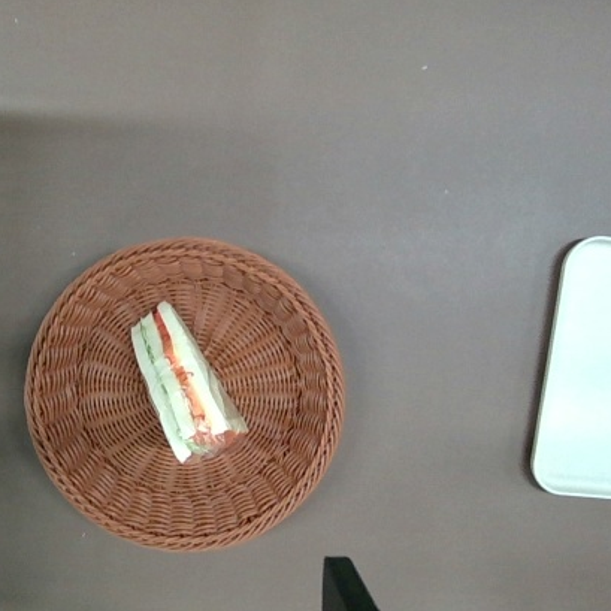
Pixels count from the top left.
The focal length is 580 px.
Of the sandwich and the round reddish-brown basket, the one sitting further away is the round reddish-brown basket.
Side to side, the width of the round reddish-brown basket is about 29.2 cm.
